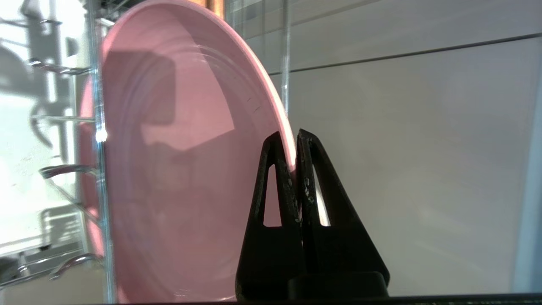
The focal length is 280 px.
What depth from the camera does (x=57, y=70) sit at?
1.660 ft

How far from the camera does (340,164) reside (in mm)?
363

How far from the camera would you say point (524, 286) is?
0.254m

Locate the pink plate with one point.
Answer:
[178,170]
